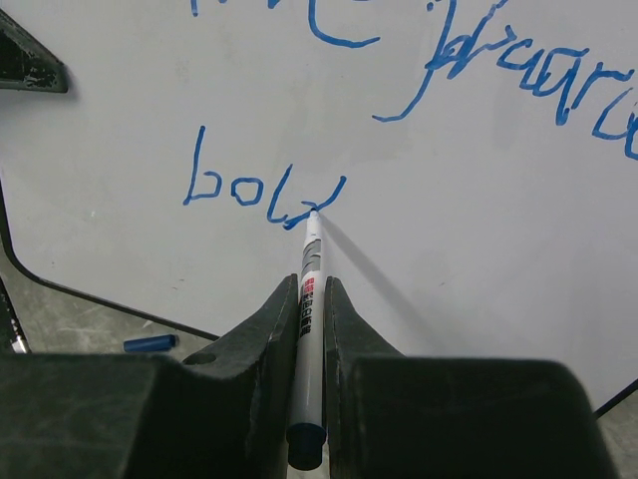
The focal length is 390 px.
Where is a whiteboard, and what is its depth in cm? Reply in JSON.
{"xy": [478, 249], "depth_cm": 21.7}
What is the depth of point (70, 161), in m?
0.21
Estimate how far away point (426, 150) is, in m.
0.19
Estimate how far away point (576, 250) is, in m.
0.21
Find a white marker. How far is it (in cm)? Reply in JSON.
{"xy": [310, 289], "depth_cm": 14.5}
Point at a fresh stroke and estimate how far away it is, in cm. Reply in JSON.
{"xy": [234, 190], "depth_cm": 21.4}
